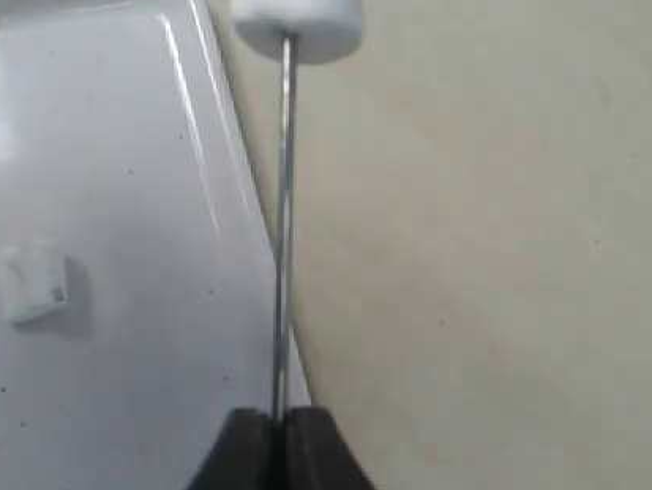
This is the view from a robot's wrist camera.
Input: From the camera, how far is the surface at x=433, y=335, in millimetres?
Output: 307
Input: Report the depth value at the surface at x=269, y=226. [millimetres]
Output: 305
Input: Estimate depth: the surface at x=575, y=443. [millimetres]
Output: 304
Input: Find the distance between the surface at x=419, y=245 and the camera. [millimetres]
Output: 317
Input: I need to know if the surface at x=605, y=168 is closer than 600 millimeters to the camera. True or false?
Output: true
